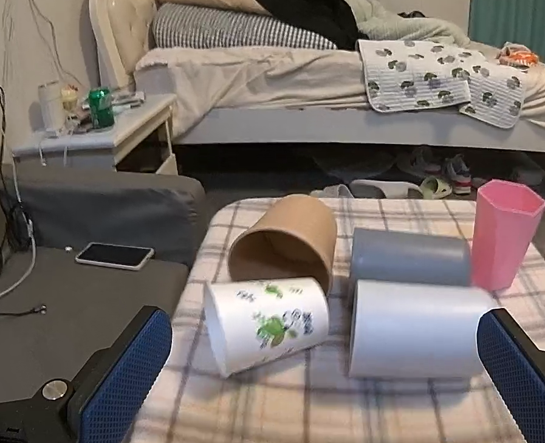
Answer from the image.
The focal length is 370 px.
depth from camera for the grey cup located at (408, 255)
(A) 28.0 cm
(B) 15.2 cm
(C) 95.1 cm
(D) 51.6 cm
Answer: A
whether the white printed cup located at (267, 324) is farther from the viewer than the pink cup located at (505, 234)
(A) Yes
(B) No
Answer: B
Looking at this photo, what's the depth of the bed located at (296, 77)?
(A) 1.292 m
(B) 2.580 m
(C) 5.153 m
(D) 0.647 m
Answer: A
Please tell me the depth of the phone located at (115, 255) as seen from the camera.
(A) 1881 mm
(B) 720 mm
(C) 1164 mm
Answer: B
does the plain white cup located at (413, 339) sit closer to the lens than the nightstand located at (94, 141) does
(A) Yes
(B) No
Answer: A
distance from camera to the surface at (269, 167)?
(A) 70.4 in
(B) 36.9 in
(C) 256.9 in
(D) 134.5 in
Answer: A
